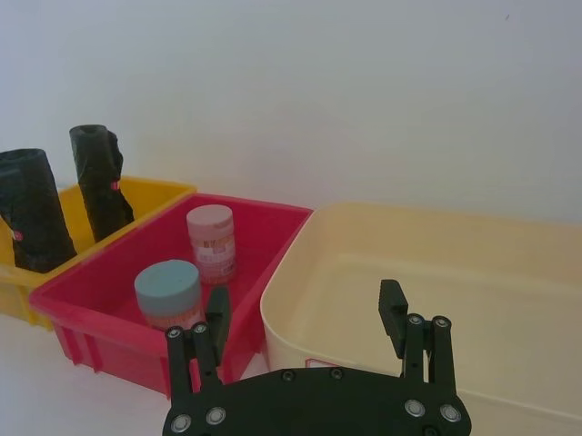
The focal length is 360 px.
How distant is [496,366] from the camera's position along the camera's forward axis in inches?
12.13

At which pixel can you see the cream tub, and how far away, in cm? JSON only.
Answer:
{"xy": [473, 246], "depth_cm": 40.5}

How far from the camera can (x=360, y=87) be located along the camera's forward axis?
0.445m

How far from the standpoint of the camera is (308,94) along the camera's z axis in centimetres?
46.9

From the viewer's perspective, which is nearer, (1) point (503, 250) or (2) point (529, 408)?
(2) point (529, 408)

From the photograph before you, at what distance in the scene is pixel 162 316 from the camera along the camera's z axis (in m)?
0.270

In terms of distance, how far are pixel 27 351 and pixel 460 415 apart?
0.376m

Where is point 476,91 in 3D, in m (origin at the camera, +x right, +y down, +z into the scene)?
(0.216, -0.145, 0.406)

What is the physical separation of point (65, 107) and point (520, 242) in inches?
28.19

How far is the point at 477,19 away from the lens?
1.235 feet

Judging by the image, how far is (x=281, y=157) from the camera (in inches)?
20.64

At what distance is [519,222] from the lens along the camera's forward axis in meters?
0.383

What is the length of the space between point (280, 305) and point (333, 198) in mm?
248

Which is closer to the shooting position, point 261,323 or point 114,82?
point 261,323

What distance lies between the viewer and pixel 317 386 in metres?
0.110

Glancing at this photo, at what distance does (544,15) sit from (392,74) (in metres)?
0.154

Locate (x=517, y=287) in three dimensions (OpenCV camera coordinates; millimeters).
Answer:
(254, 77, 392)

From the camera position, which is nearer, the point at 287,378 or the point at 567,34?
the point at 287,378
